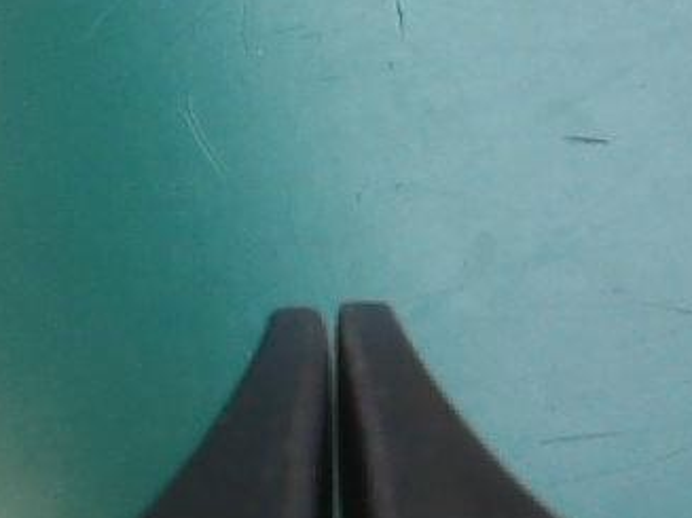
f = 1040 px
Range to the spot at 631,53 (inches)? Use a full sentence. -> Along the camera's viewing axis, the spot at 631,53 is 9.3 inches out.
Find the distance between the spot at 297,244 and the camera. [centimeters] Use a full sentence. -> From where the picture was taken, the spot at 297,244 is about 23.0 centimeters away.
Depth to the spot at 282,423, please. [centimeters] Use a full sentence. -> The spot at 282,423 lies at roughly 9.2 centimeters from the camera.
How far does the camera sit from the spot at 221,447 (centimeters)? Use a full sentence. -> The spot at 221,447 appears at a camera distance of 8.9 centimeters.
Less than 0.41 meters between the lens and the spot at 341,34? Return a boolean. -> True
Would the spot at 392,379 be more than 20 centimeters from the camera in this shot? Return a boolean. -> False
